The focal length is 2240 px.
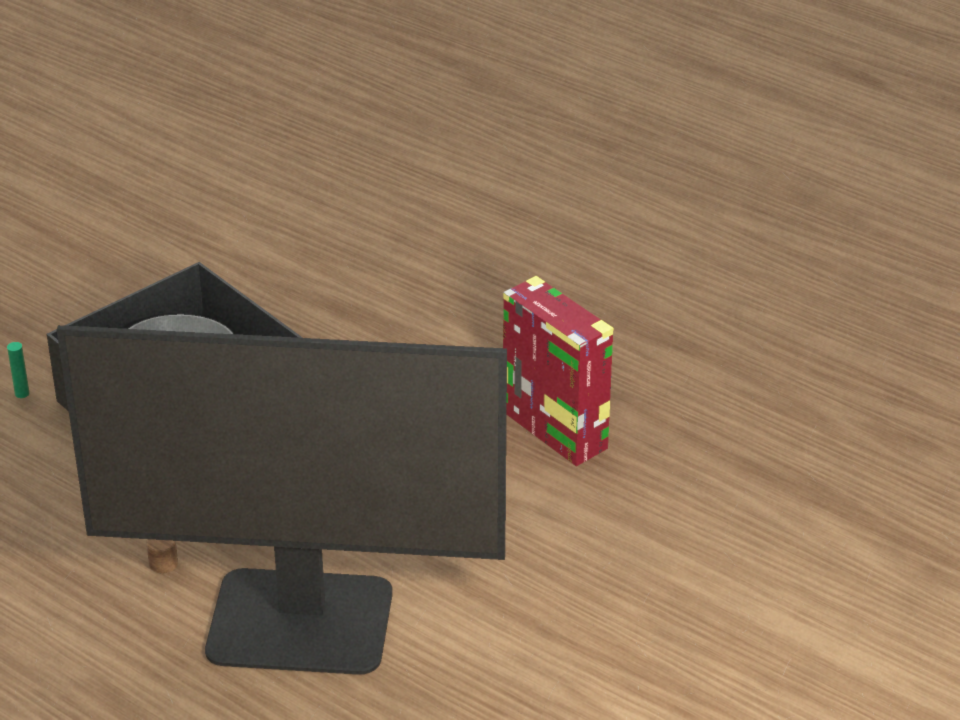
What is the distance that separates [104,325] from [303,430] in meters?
0.644

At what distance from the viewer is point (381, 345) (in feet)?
8.299

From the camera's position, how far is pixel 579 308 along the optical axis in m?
2.988

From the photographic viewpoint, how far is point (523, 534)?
2.946 meters

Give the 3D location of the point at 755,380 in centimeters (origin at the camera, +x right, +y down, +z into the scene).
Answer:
(39.5, 2.9, 320.4)

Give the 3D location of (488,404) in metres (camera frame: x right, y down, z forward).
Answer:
(0.010, 0.051, 2.567)

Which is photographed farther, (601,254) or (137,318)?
(601,254)

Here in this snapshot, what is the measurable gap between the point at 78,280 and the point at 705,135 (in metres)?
1.068

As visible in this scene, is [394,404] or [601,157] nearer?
[394,404]

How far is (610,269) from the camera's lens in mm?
3420

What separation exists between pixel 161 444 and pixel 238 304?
1.856 ft

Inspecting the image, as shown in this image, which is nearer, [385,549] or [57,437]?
[385,549]

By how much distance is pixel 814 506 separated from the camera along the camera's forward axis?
2989 mm

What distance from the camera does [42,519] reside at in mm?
2971

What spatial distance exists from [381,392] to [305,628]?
1.273 feet

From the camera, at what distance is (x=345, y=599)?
283.6 cm

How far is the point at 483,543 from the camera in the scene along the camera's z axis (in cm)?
270.0

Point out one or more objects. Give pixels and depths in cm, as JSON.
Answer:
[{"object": "cylinder", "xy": [162, 555], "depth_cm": 286.8}]
